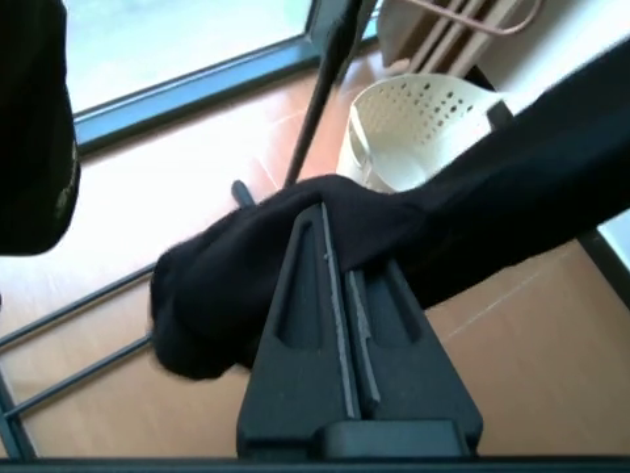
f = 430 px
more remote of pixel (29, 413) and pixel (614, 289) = pixel (614, 289)
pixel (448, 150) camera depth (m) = 1.29
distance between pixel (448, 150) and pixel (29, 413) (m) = 1.28
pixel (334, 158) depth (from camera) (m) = 1.40
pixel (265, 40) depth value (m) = 1.38
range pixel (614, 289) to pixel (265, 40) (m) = 1.42
